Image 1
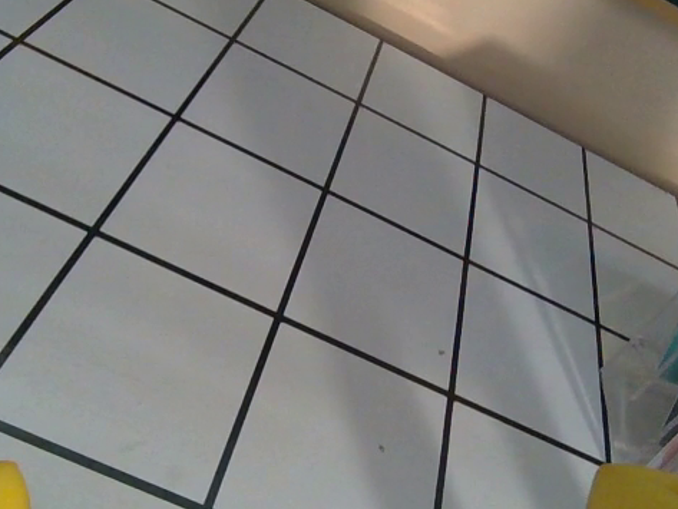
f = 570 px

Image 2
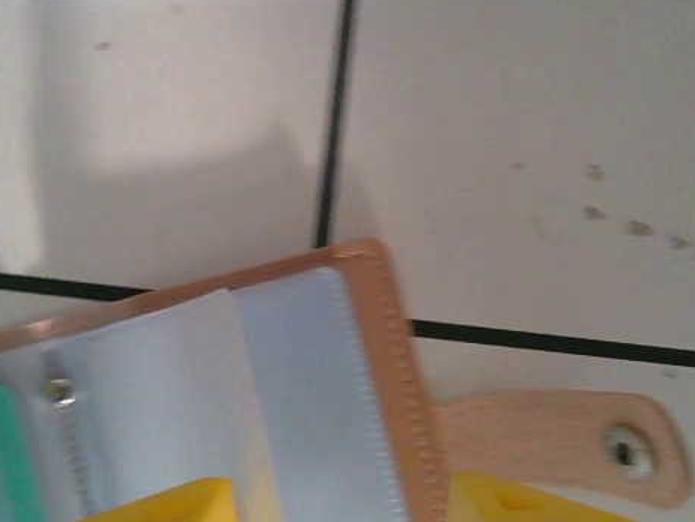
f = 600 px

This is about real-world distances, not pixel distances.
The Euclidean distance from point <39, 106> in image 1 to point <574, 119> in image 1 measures eighteen inches.
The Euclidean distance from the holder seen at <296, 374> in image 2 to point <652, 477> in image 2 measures three inches.
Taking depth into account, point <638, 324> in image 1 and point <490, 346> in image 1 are five inches apart.
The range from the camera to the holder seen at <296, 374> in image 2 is five inches.
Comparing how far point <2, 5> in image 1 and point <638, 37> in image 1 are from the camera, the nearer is point <2, 5> in image 1.
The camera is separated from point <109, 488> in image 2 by five inches.
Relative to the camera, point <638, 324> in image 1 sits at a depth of sixteen inches.
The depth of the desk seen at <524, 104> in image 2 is six inches.
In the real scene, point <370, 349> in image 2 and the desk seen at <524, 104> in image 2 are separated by three inches, point to point.
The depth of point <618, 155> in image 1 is twenty-two inches.
